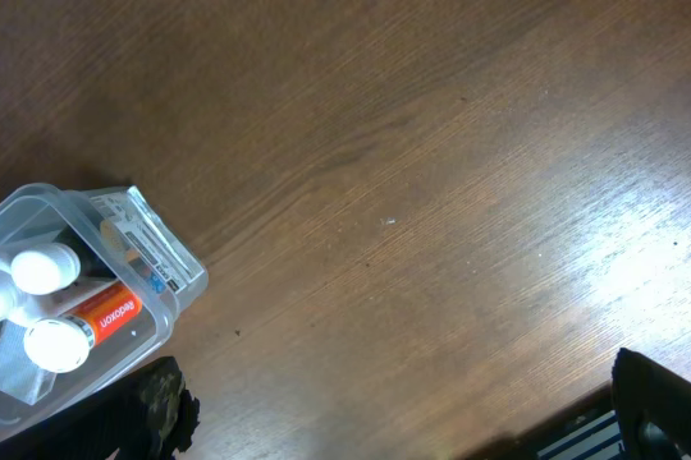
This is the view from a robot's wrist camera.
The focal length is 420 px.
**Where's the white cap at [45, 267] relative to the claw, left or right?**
Easy: left.

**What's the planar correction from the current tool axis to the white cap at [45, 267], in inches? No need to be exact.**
The gripper should go 8 in left and 2 in down.

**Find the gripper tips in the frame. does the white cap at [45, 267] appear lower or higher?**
In the frame, the white cap at [45, 267] appears higher than the gripper tips.

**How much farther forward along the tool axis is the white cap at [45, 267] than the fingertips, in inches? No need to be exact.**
6 in in the pointing direction.

